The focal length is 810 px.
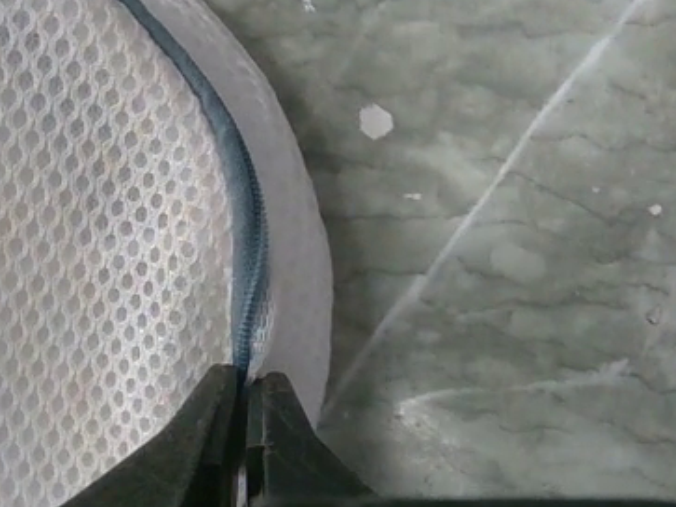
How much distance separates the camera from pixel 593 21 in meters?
0.14

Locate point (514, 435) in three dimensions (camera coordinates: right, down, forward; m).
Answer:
(0.034, 0.035, 0.157)

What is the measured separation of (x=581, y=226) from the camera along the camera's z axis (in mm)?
148

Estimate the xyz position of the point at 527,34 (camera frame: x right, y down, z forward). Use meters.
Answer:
(0.034, -0.039, 0.150)

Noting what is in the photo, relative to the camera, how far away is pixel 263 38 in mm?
176

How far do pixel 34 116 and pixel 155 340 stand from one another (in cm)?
4.8

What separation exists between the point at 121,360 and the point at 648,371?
0.322 feet

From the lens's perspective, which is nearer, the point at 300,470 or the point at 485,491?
the point at 300,470

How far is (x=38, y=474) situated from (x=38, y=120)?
71mm

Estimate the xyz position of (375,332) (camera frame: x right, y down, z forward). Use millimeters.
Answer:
(7, 17, 169)

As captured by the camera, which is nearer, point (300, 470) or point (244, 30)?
point (300, 470)

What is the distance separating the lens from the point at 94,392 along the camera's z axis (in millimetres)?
158

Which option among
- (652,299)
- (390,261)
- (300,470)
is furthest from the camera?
(390,261)

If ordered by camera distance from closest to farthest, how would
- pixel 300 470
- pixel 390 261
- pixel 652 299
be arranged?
pixel 300 470 → pixel 652 299 → pixel 390 261

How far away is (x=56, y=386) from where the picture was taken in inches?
6.21

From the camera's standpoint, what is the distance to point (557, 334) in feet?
0.50

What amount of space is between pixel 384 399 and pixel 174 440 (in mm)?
75

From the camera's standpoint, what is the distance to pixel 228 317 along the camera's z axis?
0.15m

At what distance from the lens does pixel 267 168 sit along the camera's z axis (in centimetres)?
15.6

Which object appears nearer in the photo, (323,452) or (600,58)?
(323,452)

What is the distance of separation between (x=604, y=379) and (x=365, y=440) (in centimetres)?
5.1

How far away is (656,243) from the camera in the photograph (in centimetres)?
14.3

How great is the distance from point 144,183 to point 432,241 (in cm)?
5.7
